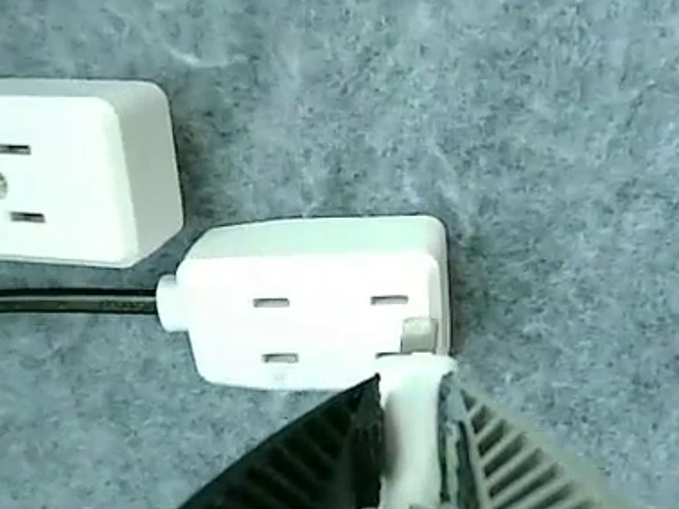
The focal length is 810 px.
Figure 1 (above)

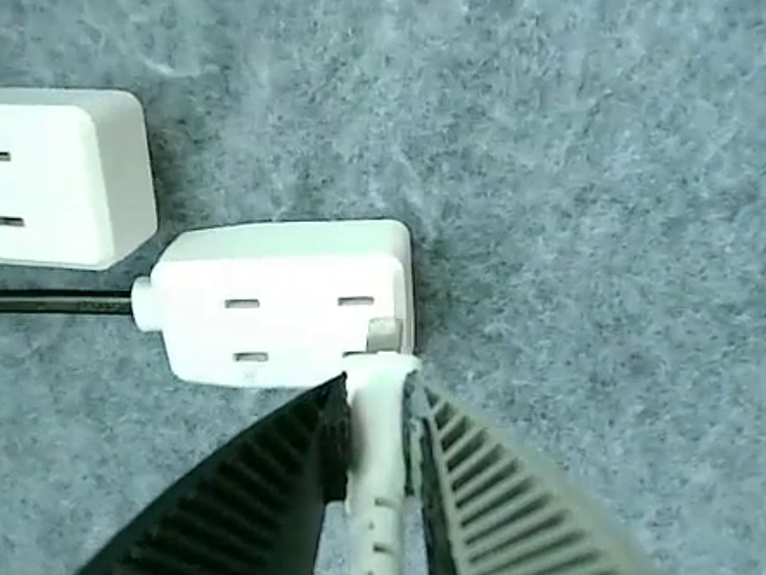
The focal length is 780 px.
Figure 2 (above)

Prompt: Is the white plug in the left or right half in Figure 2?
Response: Left.

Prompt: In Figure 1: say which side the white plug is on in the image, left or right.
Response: Left.

